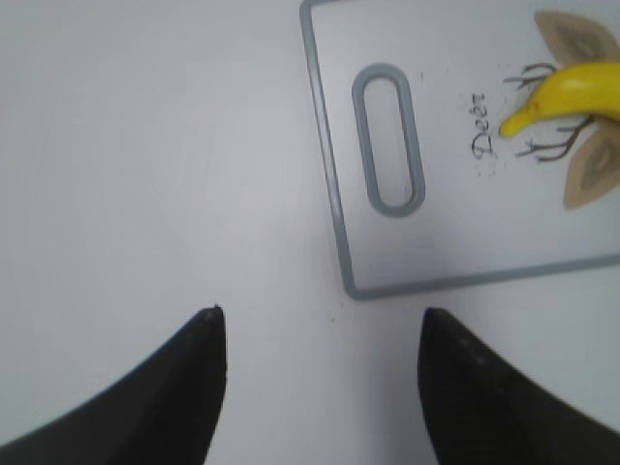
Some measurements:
the banana distance (gripper tips) (inches) = 10.5
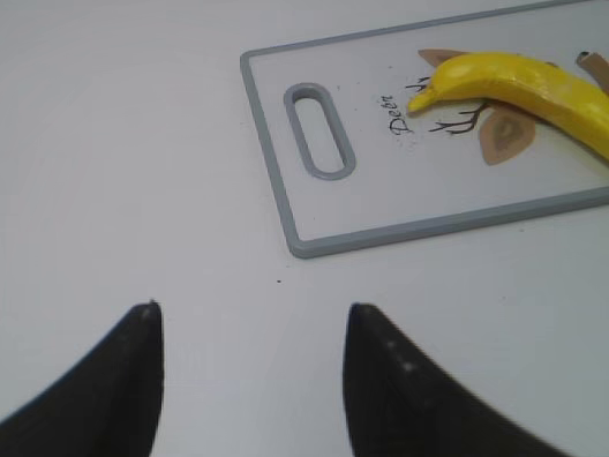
the banana distance (gripper tips) (inches) = 15.5
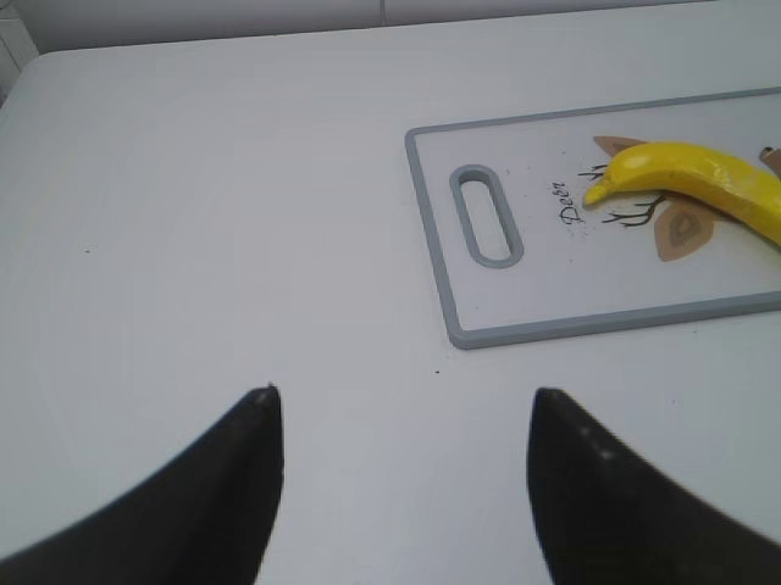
the banana distance (gripper tips) (inches) = 15.6
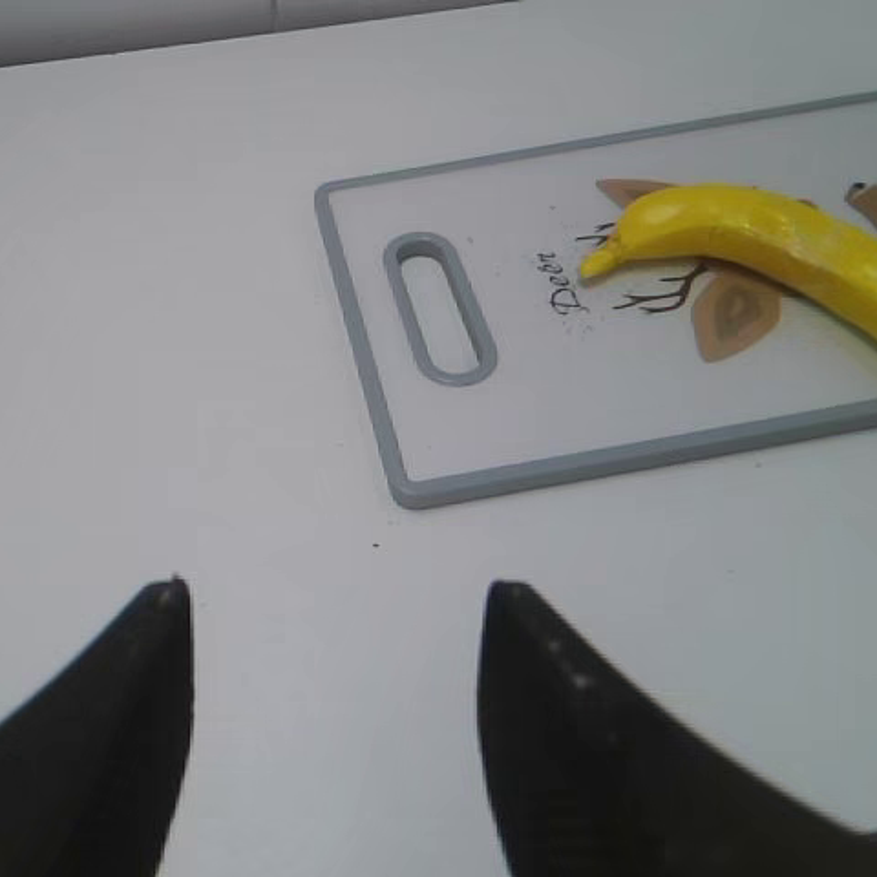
the banana distance (gripper tips) (inches) = 15.5
